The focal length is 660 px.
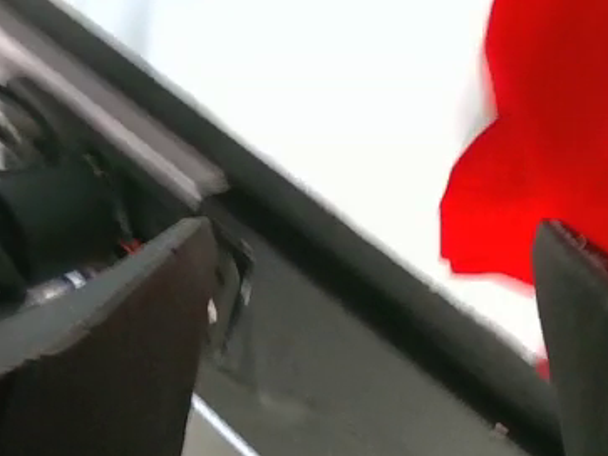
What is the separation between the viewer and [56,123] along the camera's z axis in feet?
1.184

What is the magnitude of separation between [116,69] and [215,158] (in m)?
0.084

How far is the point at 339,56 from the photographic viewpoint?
269 mm

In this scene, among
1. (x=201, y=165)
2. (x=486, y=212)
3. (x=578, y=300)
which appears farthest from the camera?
(x=201, y=165)

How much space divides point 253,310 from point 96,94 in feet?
0.454

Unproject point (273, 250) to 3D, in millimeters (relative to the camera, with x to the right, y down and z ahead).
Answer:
(-12, 10, 295)

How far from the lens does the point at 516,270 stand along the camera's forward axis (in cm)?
22.6

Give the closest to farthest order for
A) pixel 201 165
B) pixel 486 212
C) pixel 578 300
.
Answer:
pixel 578 300
pixel 486 212
pixel 201 165

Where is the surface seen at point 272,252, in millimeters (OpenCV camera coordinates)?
(-13, 11, 299)

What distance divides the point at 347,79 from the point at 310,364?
0.130m

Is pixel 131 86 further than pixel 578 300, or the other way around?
pixel 131 86

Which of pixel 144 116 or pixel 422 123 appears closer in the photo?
pixel 422 123

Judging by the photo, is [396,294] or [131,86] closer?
[396,294]

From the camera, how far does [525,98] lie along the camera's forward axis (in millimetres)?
202

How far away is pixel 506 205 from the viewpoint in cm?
22.1

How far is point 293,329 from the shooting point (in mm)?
304

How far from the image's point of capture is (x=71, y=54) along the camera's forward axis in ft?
1.225

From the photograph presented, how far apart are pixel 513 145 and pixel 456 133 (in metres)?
0.031

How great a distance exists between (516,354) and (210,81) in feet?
0.624

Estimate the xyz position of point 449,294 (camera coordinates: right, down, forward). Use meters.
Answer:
(0.059, 0.026, 0.253)

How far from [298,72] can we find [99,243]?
0.143 meters

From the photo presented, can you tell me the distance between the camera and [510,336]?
0.238 metres

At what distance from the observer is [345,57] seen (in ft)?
0.877
